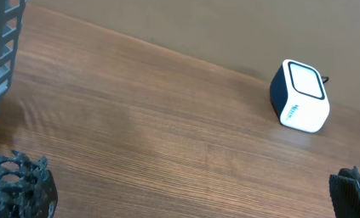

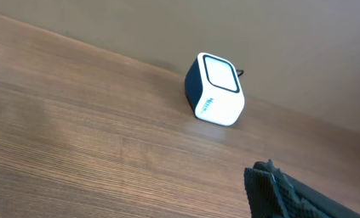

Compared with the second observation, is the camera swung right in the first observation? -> No.
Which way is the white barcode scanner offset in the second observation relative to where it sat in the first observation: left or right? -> Left.
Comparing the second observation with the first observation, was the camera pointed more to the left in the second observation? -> No.
